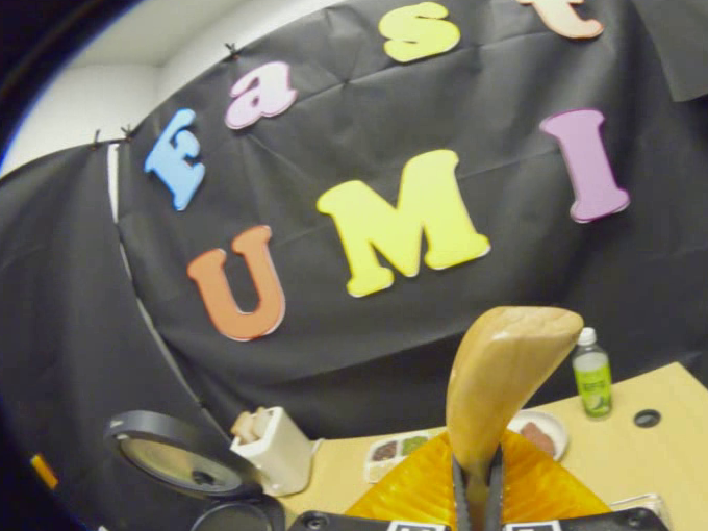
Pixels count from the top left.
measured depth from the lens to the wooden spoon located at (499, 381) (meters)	0.08
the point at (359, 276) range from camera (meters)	0.84
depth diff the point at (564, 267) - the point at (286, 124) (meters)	-0.17
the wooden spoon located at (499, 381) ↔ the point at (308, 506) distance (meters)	0.73
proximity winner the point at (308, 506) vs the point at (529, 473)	point at (529, 473)
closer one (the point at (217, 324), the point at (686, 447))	point at (686, 447)
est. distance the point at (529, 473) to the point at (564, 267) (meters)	0.74
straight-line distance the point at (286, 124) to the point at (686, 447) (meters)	1.20
